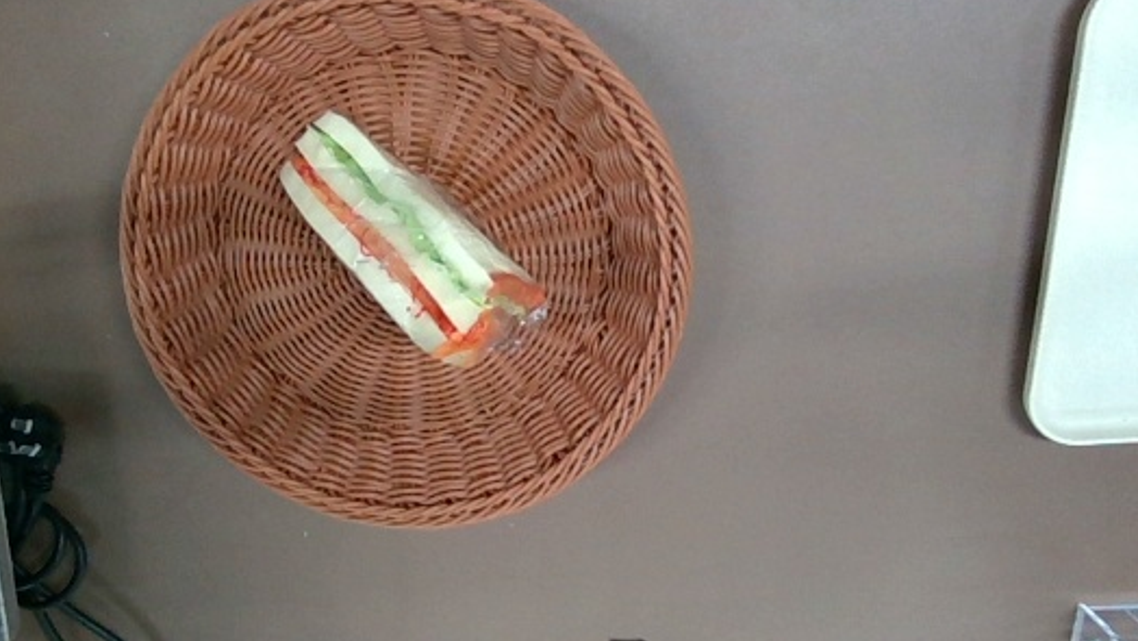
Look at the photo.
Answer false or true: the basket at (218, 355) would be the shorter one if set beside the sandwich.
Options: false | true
false
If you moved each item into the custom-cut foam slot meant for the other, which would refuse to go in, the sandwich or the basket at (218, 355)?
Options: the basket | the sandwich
the basket
